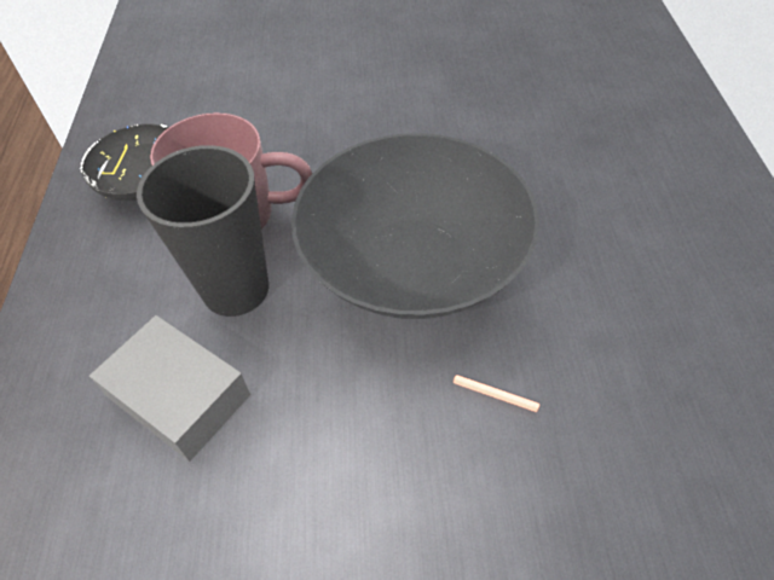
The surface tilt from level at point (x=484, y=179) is 58°.
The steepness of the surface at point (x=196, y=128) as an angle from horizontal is 88°.
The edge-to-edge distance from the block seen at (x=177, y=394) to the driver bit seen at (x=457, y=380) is 5.3 inches.
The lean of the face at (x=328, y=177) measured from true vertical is 24°.
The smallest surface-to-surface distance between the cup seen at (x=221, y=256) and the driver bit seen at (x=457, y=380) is 6.0 inches.
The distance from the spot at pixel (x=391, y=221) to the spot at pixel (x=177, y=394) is 8.3 inches.
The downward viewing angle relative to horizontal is 53°.
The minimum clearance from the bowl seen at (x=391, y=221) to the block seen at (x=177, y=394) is 3.0 inches.
